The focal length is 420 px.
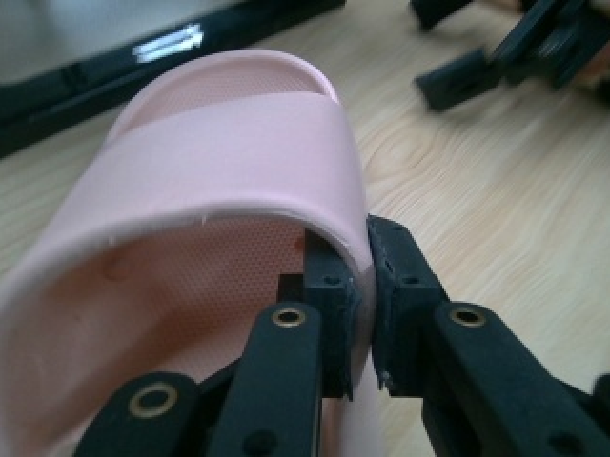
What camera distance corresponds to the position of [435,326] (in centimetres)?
6.9

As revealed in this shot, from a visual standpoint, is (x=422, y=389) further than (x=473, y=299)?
No

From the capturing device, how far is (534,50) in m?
0.203

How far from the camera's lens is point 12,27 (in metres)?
0.241

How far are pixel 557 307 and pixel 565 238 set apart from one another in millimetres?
41

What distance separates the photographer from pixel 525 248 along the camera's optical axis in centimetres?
19.2

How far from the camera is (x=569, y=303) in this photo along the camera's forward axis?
177 mm

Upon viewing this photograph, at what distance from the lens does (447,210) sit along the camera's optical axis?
0.659 feet

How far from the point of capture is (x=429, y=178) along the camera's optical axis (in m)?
0.213

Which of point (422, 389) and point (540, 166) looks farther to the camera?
point (540, 166)

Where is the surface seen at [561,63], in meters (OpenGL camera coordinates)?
(0.123, 0.079, -0.195)

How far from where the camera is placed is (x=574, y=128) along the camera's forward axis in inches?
9.84

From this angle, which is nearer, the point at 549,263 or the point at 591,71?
the point at 549,263

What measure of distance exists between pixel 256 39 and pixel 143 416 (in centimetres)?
25.0

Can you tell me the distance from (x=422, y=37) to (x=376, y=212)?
0.555 ft

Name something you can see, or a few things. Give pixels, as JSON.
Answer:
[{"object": "strap", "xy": [229, 162]}]

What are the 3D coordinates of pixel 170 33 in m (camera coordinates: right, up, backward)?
(-0.077, 0.112, -0.238)

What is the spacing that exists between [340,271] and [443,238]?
0.124m
